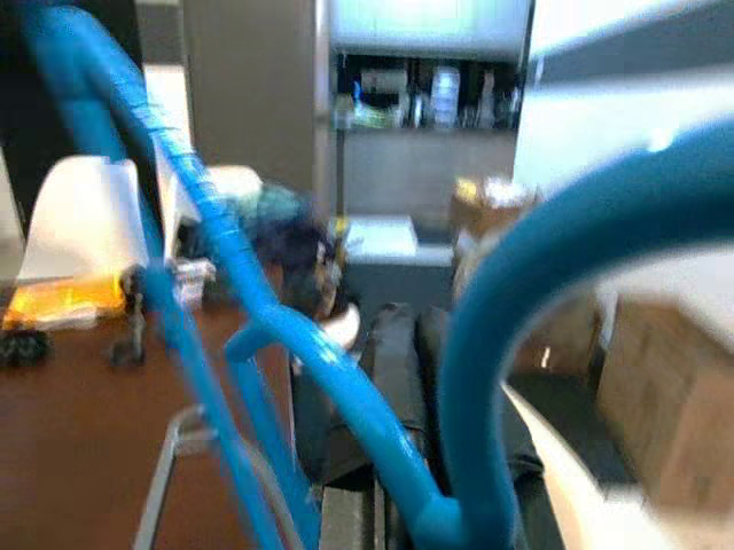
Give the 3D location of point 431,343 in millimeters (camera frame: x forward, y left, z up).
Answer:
(84, -12, -14)

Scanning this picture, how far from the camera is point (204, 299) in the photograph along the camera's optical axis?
0.57m

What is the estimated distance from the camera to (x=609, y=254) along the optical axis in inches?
1.97

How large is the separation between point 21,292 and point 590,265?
69.2 centimetres

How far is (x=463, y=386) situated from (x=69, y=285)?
66.9 centimetres

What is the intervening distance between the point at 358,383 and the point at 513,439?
0.03 meters

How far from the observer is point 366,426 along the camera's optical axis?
2.40 inches

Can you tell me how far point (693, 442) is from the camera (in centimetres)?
101.3

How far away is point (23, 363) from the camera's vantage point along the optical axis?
428mm

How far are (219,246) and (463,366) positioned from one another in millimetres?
70

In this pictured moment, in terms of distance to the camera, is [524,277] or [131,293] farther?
[131,293]

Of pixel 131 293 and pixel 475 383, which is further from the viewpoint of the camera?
pixel 131 293

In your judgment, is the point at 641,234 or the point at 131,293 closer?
the point at 641,234

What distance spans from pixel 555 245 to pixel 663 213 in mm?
11

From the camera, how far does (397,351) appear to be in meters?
0.08

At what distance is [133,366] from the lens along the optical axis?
0.43 meters

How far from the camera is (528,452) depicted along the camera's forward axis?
6.9cm

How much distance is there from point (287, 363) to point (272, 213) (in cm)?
77.5

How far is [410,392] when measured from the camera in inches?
2.85

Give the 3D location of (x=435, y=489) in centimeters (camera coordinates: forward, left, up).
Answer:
(6.0, -0.9, -2.9)

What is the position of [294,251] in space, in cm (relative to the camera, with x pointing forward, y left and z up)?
(106.8, 16.7, 3.7)
